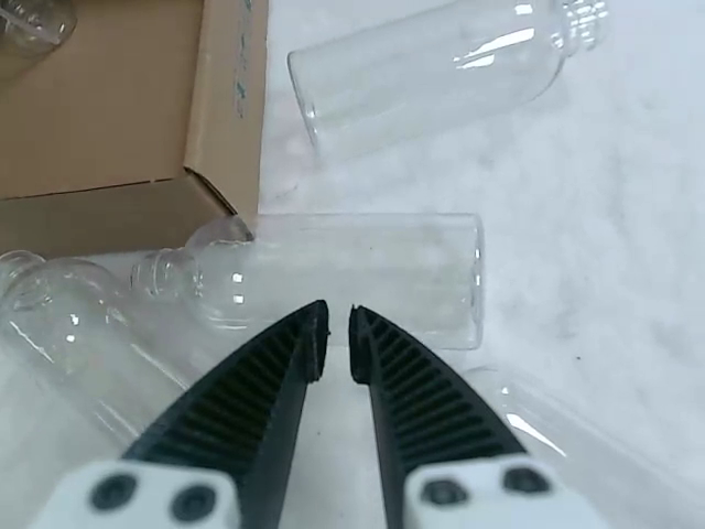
- the surface at [122, 431] camera distance: 18.6cm.
- direct distance the surface at [377, 183]–the surface at [529, 325]: 9.0cm.
- distant one of the surface at [259, 96], the surface at [557, 419]: The surface at [259, 96].
- sensor-to-surface at [571, 453] distance: 17.3cm.
- Euclidean distance the surface at [571, 453] to the surface at [122, 431]: 16.2cm.
- depth at the surface at [377, 183]: 22.7cm.
